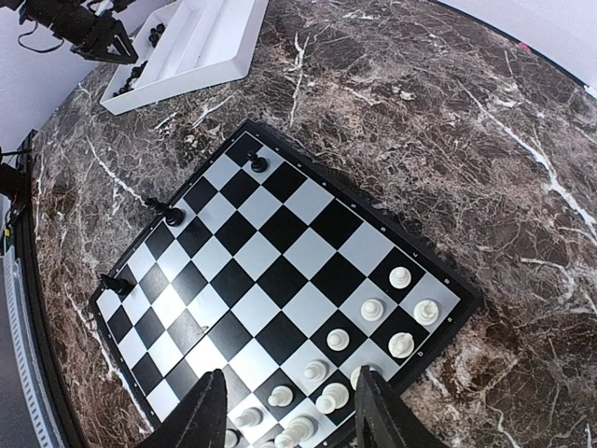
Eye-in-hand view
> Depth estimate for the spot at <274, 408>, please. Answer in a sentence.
It's about 21.5 centimeters away.
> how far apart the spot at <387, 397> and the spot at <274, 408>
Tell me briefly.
About 17.3 centimeters apart.
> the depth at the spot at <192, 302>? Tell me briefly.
27.0 centimeters.
